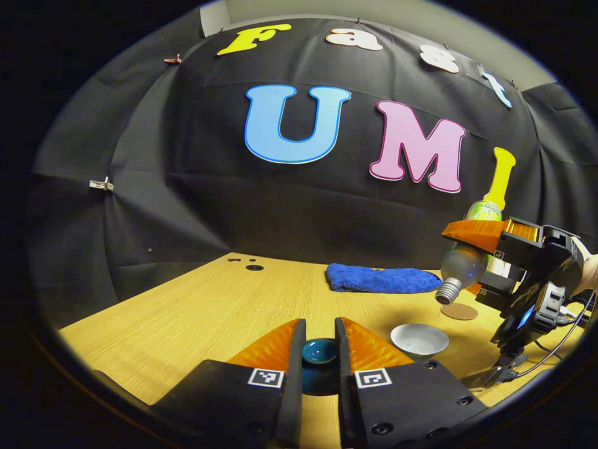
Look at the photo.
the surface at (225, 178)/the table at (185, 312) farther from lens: the surface at (225, 178)
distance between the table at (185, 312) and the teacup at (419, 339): 0.36 m
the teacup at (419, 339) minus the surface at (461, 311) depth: -0.10 m
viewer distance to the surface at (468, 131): 0.48 m
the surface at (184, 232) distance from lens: 0.62 m
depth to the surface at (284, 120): 0.54 m
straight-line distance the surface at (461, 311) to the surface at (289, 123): 0.73 m
